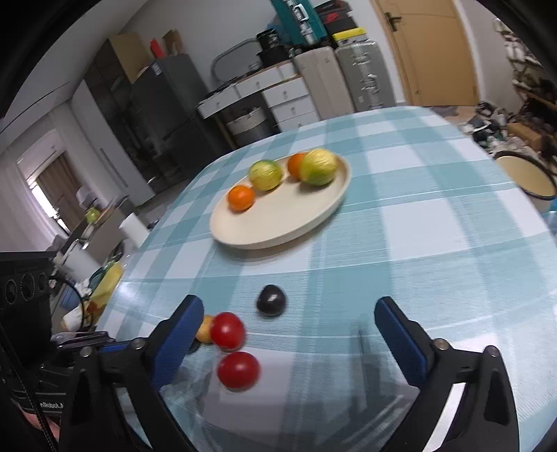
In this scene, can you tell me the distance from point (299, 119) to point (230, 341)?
198.5cm

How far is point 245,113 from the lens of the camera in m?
1.871

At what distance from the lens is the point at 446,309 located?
11.9cm

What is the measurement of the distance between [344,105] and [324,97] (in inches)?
7.54

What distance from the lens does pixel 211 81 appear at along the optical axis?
5.828 ft

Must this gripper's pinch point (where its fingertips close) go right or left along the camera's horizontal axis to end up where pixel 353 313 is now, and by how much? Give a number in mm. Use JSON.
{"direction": "right", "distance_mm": 48}

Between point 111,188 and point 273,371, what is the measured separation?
3832mm

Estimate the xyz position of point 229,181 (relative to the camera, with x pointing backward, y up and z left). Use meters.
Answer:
(-0.456, 0.133, 0.133)

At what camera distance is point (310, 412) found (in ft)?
0.358

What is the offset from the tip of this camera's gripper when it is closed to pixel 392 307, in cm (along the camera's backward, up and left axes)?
(3.7, 0.4, -5.0)

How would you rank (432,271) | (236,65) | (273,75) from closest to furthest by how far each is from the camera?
(432,271), (273,75), (236,65)

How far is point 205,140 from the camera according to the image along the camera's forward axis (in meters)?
1.899

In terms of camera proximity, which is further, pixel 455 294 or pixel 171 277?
pixel 171 277

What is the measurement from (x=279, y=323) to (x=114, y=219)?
4.556ft

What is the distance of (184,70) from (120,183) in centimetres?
213.0

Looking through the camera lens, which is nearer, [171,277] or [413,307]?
[413,307]

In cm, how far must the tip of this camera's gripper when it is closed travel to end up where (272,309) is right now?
4.5

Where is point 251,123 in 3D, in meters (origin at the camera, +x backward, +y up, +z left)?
(-1.779, 1.098, 0.349)

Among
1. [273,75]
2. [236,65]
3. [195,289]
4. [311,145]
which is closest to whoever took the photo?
[195,289]

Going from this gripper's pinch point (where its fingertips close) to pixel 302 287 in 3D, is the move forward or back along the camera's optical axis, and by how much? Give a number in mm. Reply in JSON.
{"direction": "forward", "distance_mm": 60}

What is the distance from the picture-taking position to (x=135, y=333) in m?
0.229

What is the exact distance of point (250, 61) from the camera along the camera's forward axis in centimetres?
157.2

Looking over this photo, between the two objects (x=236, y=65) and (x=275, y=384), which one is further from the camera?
(x=236, y=65)

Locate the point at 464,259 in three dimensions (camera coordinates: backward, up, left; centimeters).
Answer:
(-13.5, -1.6, -14.9)

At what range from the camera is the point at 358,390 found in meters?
0.109

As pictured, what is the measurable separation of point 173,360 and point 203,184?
54.0 cm

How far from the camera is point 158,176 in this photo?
259.2 centimetres
